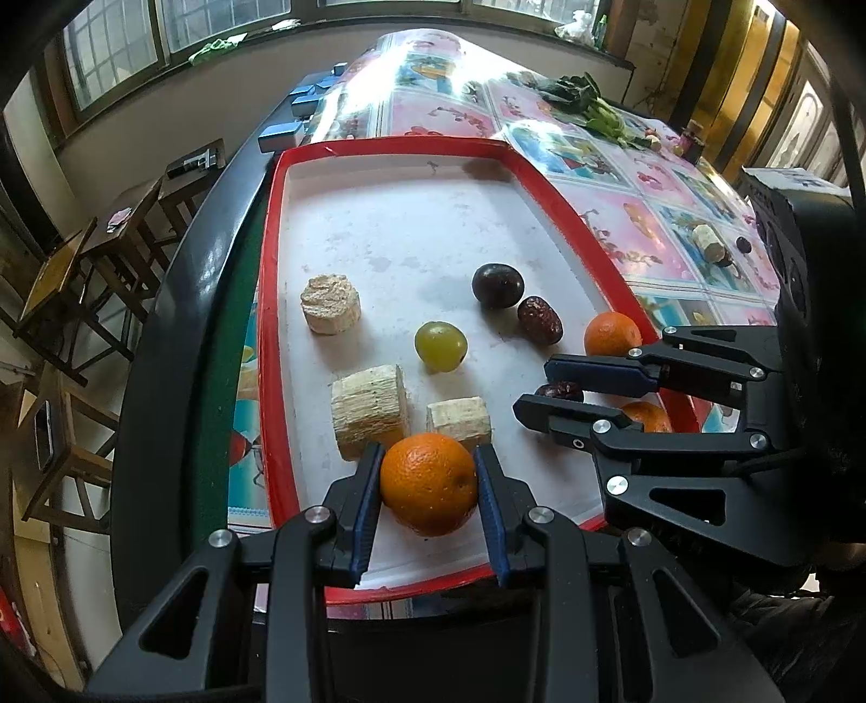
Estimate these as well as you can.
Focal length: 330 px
Rebuilding this photo as paper cutout layers, should the dark plum be placed in front of the orange at (429, 483)?
[A] yes
[B] no
Answer: [B]
In a NumPy image array indexed as img[row, col] with row 0 at the top, is the row index of the dark plum smaller than that of the orange at (429, 483)?
[A] no
[B] yes
Answer: [B]
If a function returns true when its first argument is farther from the camera, does `check(the orange at (429, 483), the dark plum)` return true?
[A] yes
[B] no
Answer: [B]
